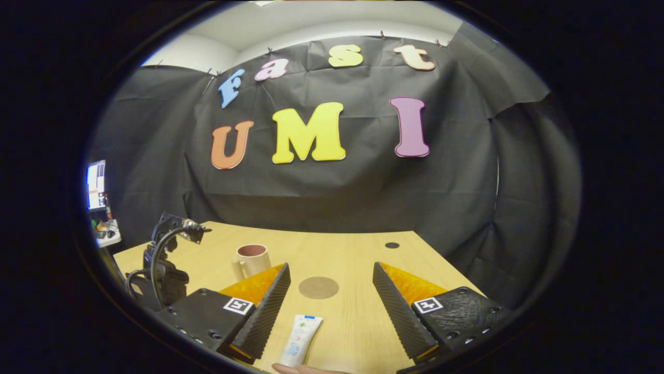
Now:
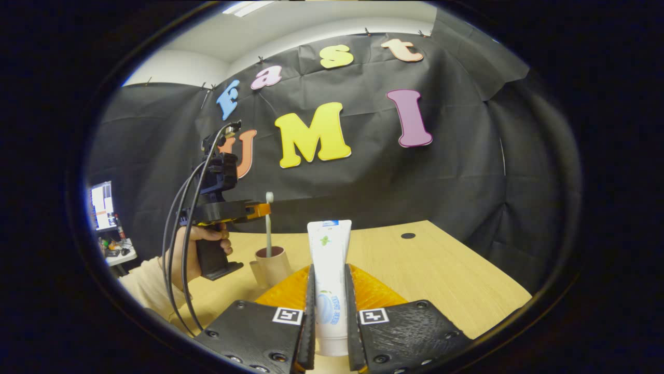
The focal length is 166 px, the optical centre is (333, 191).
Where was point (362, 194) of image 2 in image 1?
[350, 198]
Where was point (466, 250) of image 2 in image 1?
[447, 266]
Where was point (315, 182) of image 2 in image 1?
[305, 181]
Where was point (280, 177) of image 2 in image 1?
[271, 173]
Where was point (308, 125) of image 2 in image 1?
[305, 123]
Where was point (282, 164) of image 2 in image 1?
[274, 159]
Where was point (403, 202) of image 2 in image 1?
[391, 211]
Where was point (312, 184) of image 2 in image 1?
[302, 183]
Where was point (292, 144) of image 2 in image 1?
[287, 140]
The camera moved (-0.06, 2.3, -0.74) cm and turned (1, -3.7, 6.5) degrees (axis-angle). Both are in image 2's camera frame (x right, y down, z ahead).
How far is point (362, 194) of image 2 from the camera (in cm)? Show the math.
In image 1: (350, 198)
Lens distortion: small
With the camera's turn undone = (350, 198) rotated by (-1, 3.7, -6.5) degrees = (362, 198)
Disparity in y = 198 - 194 = 4 px, too small to triangulate
Depth: about 74.0 cm
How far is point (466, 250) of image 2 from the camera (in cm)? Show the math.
In image 1: (447, 266)
Lens distortion: too large to triangulate
Depth: about 34.6 cm
